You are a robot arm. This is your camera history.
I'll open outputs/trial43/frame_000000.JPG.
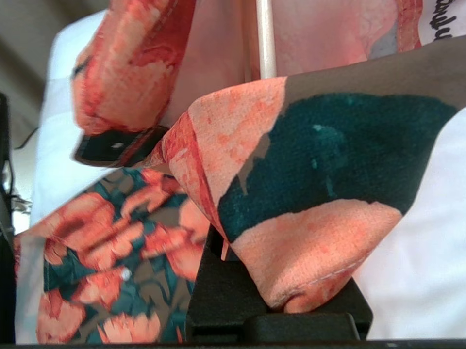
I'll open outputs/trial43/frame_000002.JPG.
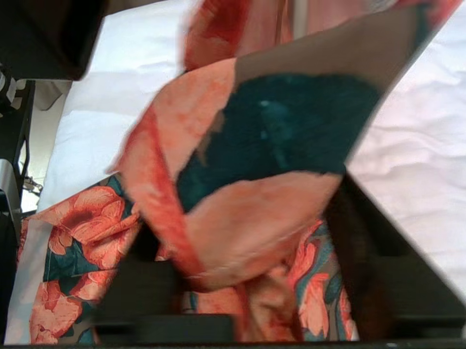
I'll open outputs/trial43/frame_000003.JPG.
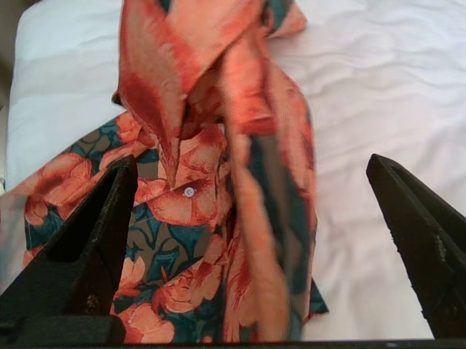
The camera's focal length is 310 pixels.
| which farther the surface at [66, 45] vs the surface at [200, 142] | The surface at [66, 45] |
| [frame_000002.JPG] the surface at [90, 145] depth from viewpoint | 0.49 m |
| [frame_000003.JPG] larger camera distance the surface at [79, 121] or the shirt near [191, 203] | The surface at [79, 121] |
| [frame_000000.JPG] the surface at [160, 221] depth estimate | 0.40 m |
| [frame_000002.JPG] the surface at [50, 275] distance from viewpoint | 0.38 m |
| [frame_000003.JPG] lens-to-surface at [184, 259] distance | 0.37 m |
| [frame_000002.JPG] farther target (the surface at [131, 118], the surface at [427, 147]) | The surface at [131, 118] |
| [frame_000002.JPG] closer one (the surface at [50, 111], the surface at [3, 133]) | The surface at [3, 133] |
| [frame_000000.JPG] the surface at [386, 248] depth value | 0.33 m |
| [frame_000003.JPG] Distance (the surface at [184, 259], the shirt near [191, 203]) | 0.07 m |
